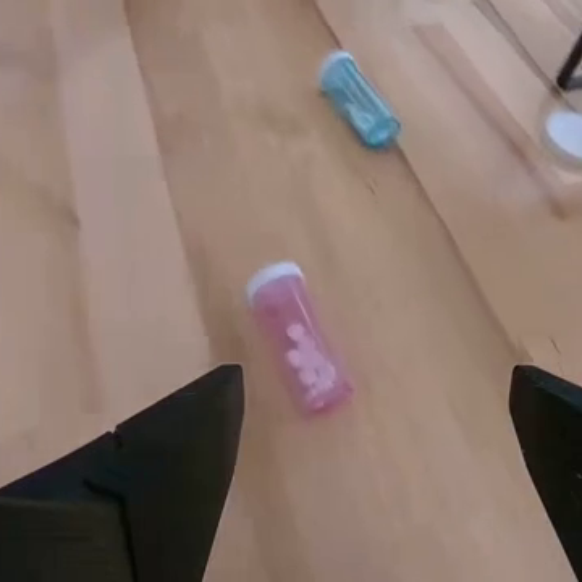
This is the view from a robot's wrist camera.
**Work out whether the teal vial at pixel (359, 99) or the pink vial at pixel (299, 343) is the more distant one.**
the teal vial

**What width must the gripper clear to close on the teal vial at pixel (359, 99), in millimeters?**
25 millimeters

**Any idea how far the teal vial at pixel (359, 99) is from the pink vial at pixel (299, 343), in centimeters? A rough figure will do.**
17 centimeters

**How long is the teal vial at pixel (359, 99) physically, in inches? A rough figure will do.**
3 inches

